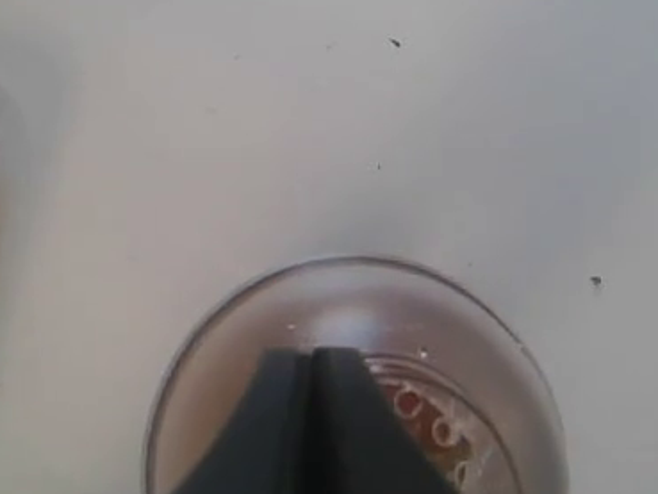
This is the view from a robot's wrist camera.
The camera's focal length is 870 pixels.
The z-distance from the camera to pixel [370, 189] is 33.1 cm.
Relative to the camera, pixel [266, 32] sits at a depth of 33.7 cm.
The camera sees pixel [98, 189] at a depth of 32.8 cm.
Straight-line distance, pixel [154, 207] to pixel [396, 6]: 12.3 cm.
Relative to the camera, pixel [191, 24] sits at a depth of 33.6 cm.
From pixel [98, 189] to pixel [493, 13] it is 16.7 cm.
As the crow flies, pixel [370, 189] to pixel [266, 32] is 7.4 cm.
